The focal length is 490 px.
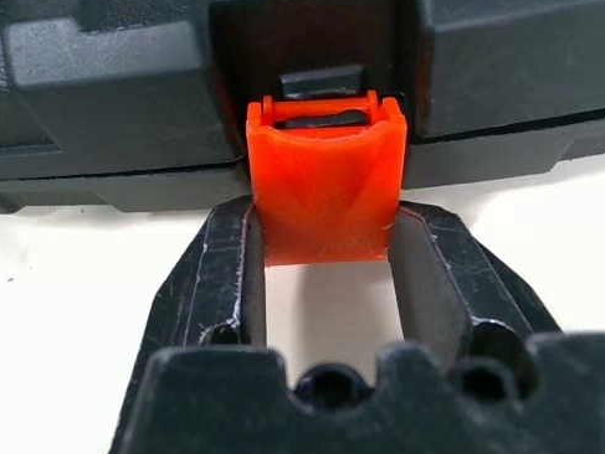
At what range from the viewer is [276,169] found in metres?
0.087

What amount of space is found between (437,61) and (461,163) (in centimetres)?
3.7

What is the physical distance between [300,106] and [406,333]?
0.045 metres

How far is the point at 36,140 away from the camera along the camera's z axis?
0.095 metres

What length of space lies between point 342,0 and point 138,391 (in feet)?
0.210

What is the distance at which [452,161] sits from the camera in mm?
106

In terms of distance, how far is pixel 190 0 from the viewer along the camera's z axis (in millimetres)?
74

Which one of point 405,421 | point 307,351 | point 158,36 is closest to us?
point 405,421

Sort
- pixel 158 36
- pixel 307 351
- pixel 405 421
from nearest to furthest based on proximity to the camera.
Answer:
pixel 405 421 < pixel 158 36 < pixel 307 351

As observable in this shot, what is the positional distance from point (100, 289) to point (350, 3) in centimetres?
9.6

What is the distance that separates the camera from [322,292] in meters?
0.114

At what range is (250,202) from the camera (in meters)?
0.093

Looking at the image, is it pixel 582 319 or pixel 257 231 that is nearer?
pixel 257 231

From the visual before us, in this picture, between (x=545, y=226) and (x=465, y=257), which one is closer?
(x=465, y=257)

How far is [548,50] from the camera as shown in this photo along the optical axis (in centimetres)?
7.3

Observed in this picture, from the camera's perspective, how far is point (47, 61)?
0.075 meters

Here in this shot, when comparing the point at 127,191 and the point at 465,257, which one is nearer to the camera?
the point at 465,257

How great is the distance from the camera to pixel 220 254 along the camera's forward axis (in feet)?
0.246

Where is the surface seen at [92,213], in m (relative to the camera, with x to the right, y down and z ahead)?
(-0.060, -0.004, 0.139)

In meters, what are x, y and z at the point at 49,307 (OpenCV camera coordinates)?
(-0.067, 0.021, 0.128)

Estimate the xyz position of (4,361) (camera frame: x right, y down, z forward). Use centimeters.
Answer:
(-7.7, 3.5, 12.4)

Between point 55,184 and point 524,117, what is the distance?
0.103 metres
